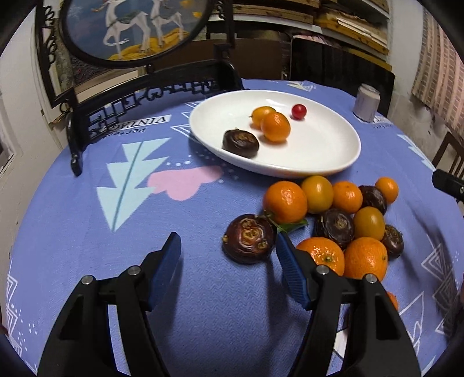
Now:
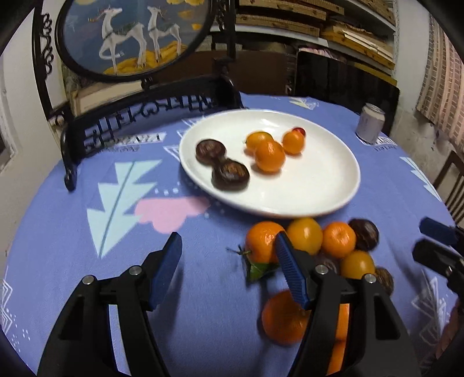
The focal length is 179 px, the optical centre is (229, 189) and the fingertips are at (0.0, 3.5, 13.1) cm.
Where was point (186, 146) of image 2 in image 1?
[195, 121]
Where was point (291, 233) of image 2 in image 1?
[305, 188]
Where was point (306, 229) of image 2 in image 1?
[318, 185]
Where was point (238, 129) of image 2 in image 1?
[242, 106]
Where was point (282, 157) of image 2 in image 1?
[288, 128]
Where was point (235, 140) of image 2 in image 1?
[240, 116]
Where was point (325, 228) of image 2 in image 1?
[336, 186]
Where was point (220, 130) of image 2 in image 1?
[226, 108]
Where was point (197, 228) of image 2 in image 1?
[212, 194]
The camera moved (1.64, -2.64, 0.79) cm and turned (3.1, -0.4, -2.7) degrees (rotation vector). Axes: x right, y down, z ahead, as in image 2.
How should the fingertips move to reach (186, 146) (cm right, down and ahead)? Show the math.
Same point in image 1: (195, 121)
Lens distortion: too large to triangulate
Depth ≈ 22.8 cm
Right of the camera ≈ -5.8 cm
Down from the camera ≈ -5.7 cm
Offset = (right, down, depth) - fingertips = (-5.8, -5.7, 22.8) - (0.0, 3.5, 13.1) = (-5.8, -9.2, 9.7) cm
Between the fingers? no
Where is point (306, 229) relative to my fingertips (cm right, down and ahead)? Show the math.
Same point in image 1: (318, 185)
Lens distortion: too large to triangulate
Depth ≈ 13.8 cm
Right of the camera ≈ 6.4 cm
Down from the camera ≈ 3.4 cm
Offset = (right, down, depth) - fingertips = (6.4, 3.4, 13.8) - (0.0, 3.5, 13.1) = (6.4, -0.1, 0.7) cm
Between the fingers? no
